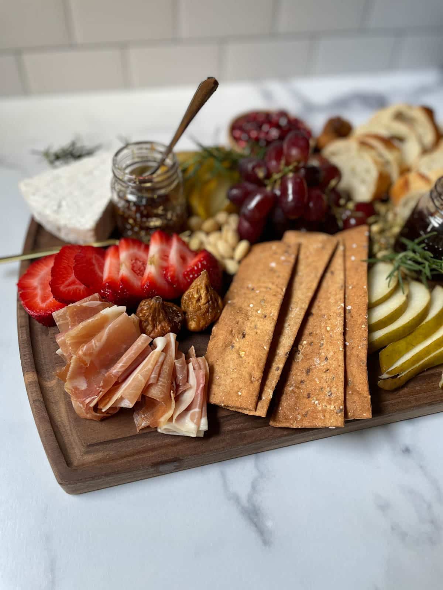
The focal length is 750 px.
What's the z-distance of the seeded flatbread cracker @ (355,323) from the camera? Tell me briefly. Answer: 0.440 m or so.
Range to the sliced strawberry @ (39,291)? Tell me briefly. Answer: 0.459 m.
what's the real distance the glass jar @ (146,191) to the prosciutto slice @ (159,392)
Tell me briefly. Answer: Somewhere around 0.144 m.
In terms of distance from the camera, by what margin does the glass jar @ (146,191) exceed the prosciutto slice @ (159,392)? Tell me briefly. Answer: About 0.078 m.
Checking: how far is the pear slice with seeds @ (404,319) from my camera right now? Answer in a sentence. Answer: Its depth is about 0.445 m.
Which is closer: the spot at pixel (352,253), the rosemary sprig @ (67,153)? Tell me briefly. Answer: Looks like the spot at pixel (352,253).
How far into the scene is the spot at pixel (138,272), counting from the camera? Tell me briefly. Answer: Maybe 0.463 m.
